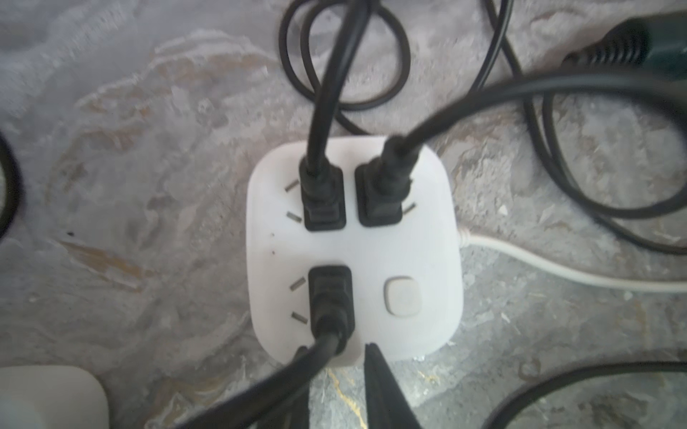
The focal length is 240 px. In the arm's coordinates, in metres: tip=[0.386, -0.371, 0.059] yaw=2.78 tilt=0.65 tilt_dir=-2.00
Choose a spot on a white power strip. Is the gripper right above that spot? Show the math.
White power strip: pixel (371, 245)
Spot straight below the gripper: (337, 355)
Offset right in the picture ≈ 0.017 m
Offset up in the picture ≈ 0.041 m
Picture right, in the arm's axes = (cos(yaw), sin(yaw)) = (cos(2.78), sin(2.78)) = (-0.935, 0.354)
Picture up, in the arm's axes = (-sin(yaw), cos(yaw)) = (-0.354, -0.935)
Move = offset right × picture right + offset up × picture up = 0.017 × (-0.935, 0.354) + 0.041 × (-0.354, -0.935) = (-0.030, -0.032) m
New position = tip + move = (0.386, -0.371) + (-0.030, -0.032) = (0.356, -0.403) m
Length of the move = √((-0.030)² + (-0.032)²) = 0.044 m
Lined up (within 0.02 m)? 0.044 ≥ 0.02, so no
